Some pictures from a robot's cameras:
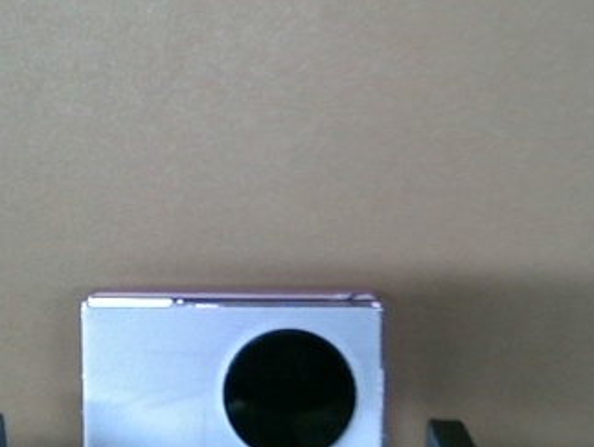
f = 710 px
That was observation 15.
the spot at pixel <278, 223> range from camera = 18.8 cm
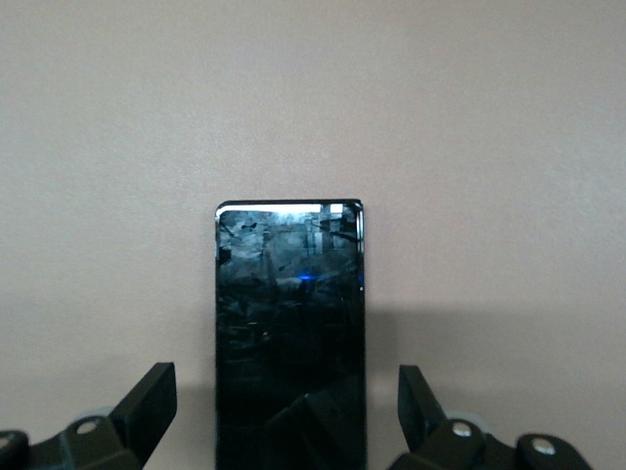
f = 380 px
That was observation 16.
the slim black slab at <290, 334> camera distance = 18.0 cm
